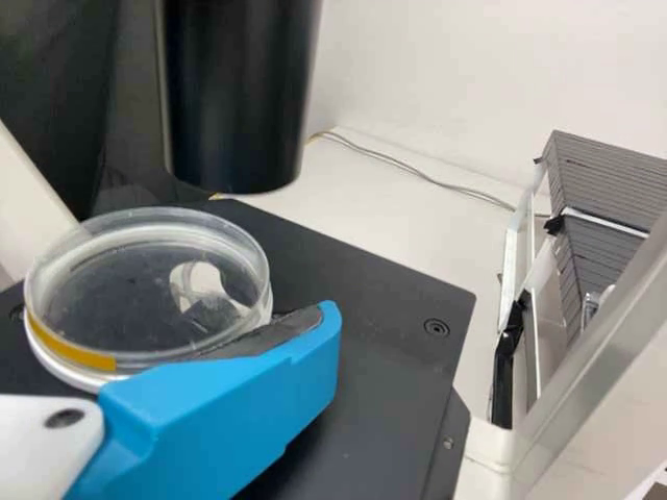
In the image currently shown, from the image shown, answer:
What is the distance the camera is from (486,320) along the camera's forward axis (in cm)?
51.2

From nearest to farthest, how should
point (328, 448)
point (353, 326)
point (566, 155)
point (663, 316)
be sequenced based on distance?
point (663, 316) < point (328, 448) < point (353, 326) < point (566, 155)

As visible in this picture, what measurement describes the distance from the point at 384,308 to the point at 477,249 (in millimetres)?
425

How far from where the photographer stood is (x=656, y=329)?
110 millimetres

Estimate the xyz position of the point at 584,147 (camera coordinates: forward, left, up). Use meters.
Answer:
(0.614, -0.326, 0.132)

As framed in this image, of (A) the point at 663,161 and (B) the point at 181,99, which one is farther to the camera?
(A) the point at 663,161

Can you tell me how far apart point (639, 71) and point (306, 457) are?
0.73 metres

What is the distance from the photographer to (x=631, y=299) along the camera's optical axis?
125 millimetres

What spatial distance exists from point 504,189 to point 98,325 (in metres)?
0.72

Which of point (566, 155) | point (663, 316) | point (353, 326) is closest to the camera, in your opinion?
point (663, 316)

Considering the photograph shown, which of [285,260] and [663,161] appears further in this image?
[663,161]

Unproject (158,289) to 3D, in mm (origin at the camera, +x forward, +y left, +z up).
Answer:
(202, 75, -17)

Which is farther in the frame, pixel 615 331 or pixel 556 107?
pixel 556 107

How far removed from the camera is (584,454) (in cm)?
13.6

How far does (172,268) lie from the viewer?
215 mm

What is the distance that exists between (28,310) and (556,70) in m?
0.74

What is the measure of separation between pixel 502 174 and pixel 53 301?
74.8 centimetres

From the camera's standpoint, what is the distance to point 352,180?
2.415ft

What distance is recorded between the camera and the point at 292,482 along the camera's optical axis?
159 mm

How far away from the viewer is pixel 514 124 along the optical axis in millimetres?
756

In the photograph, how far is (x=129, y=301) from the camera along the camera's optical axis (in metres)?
0.19

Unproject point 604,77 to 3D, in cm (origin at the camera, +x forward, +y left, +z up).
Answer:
(68.0, -39.2, 24.7)

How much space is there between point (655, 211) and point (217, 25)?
19.94 inches
